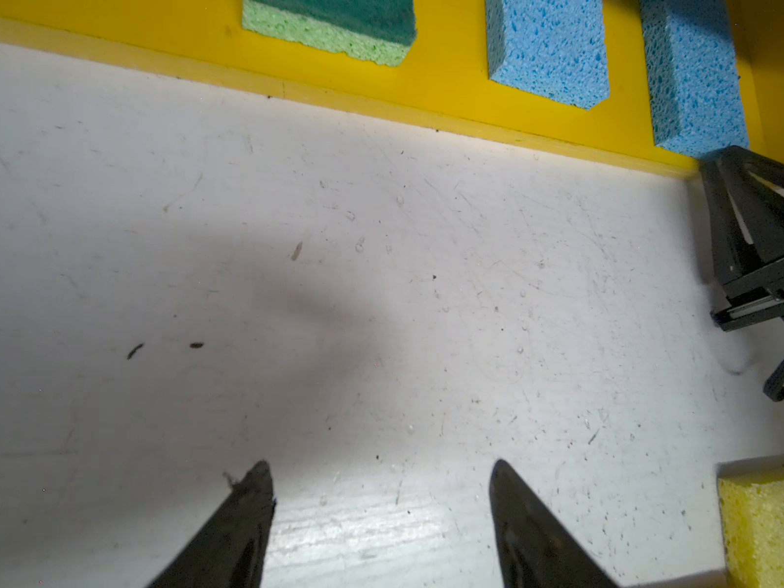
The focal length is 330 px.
If every pixel's x were replaced by width minus x, which side would the blue sponge at pixel (543, 35) land on, right or left?
Answer: Left.
To put the blue sponge at pixel (543, 35) dead centre, is aiming the camera a bit more to the right the correct fix?
Answer: Yes.
